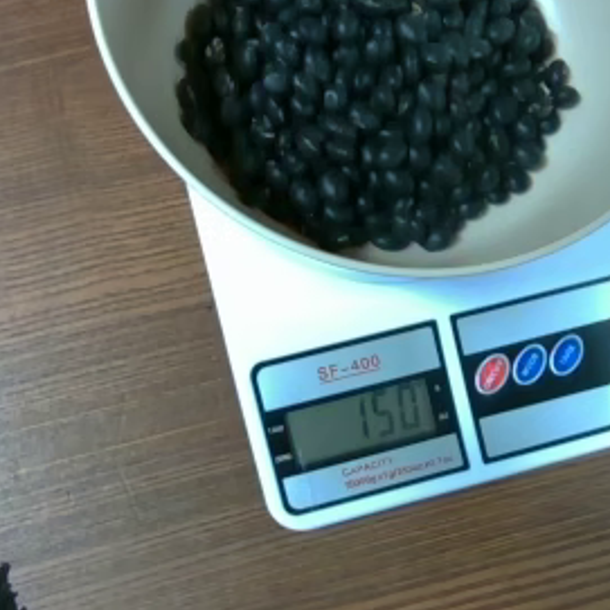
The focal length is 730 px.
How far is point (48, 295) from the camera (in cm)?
27.2
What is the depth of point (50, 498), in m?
0.266
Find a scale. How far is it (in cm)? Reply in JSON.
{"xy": [426, 383], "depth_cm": 26.2}
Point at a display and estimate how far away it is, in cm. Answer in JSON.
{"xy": [345, 426], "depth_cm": 26.0}
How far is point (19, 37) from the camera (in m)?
0.278
